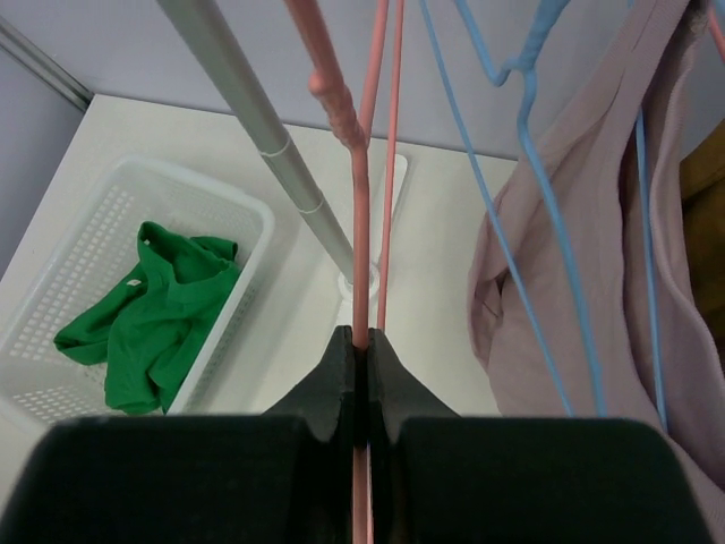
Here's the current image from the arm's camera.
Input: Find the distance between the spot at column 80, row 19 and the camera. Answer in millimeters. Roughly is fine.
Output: approx. 577 mm
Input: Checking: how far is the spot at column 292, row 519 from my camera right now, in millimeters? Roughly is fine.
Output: approx. 36 mm
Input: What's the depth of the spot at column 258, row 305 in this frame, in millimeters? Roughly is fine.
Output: approx. 602 mm
